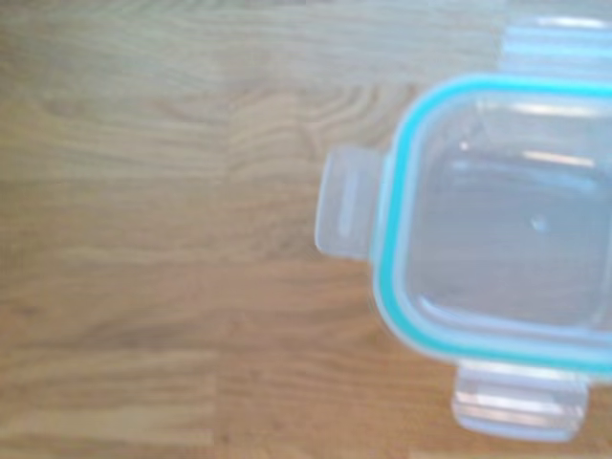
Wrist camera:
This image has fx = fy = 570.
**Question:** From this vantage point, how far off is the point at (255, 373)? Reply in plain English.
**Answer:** The point at (255, 373) sits 297 mm from the camera.

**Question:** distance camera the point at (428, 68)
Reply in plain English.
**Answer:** The camera is separated from the point at (428, 68) by 309 mm.

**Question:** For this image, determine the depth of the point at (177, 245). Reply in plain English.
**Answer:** The camera depth at the point at (177, 245) is 313 mm.

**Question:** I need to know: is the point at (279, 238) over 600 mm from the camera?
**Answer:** No.

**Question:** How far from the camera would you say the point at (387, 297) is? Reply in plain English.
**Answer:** Measured from the camera, the point at (387, 297) is 294 mm away.

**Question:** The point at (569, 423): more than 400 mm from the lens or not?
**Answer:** No.

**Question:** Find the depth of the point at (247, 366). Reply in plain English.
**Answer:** The camera sees the point at (247, 366) at a depth of 298 mm.

